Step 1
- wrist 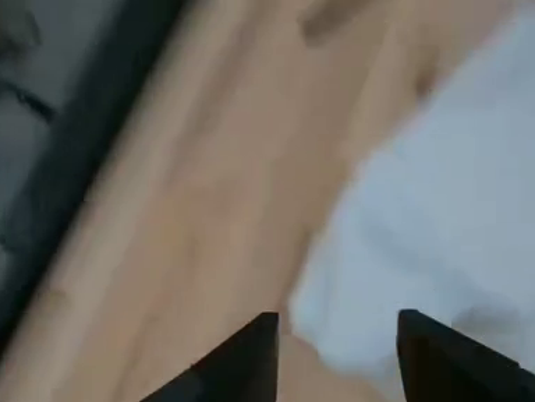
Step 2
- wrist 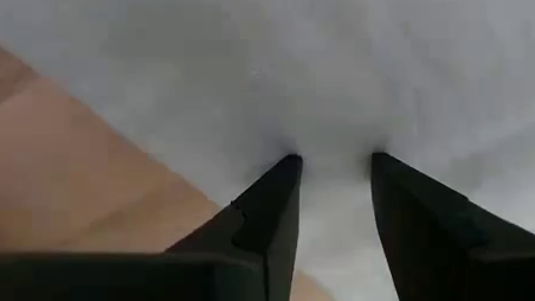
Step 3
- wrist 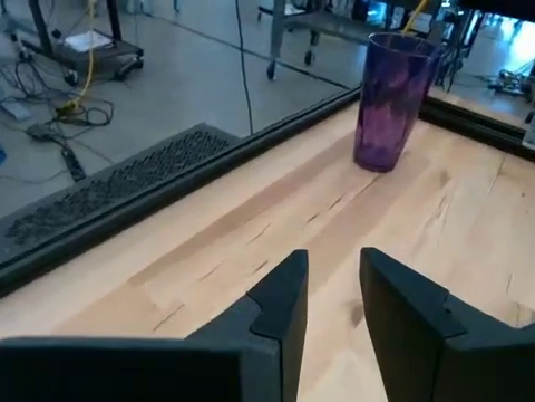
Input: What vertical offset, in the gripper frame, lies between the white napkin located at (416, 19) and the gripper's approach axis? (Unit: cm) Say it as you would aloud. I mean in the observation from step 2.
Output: four centimetres up
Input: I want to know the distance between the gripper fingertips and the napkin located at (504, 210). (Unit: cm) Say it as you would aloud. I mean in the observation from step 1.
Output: eighteen centimetres
